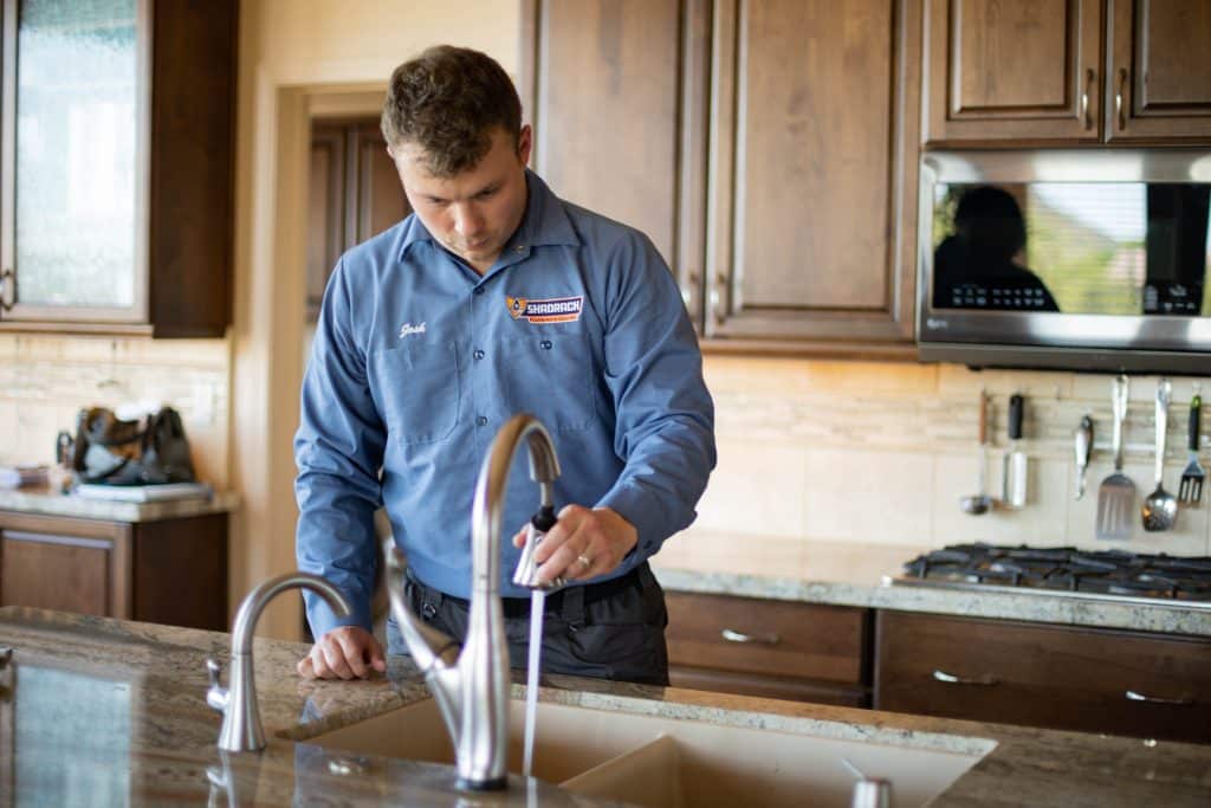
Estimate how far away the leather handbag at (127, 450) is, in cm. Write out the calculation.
Endpoints: (57, 446), (190, 445)
Physical size: about 38.3 cm
Size in pixels = sqrt((190 - 57)^2 + (446 - 445)^2) = 133 px
Focal length: about 1410 px
Depth = focal length * physical size / size in pixels = 1410 * 38.3 / 133 = 406.0 cm
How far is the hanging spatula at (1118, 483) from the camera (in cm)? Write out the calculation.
Endpoints: (1127, 376), (1112, 541)
Physical size: about 38.3 cm
Size in pixels = sqrt((1127 - 1112)^2 + (541 - 376)^2) = 166 px
Depth = focal length * physical size / size in pixels = 1410 * 38.3 / 166 = 325.3 cm
